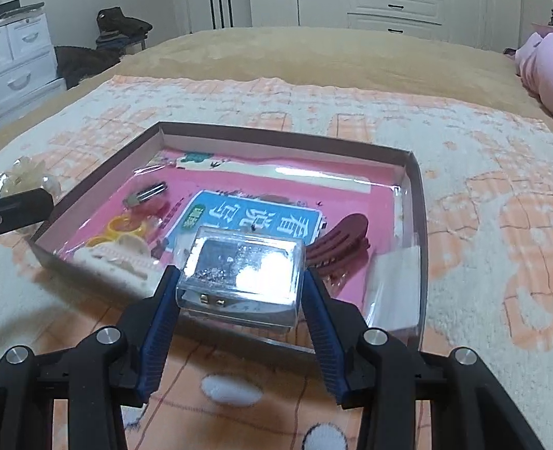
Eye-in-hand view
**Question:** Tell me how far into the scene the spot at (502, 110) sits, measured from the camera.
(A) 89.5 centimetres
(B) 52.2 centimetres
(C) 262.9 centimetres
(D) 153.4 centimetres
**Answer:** (B)

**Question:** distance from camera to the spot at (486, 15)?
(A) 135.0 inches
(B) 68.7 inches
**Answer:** (B)

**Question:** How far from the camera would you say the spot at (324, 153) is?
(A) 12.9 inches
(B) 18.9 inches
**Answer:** (A)

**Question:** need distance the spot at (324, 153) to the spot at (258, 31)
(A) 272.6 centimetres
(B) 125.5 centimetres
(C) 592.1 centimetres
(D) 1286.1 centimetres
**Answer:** (B)

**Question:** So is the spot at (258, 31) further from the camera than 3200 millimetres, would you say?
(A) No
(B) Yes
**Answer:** (A)

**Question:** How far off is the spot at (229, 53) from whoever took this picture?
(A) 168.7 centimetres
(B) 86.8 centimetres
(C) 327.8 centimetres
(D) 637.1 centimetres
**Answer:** (B)

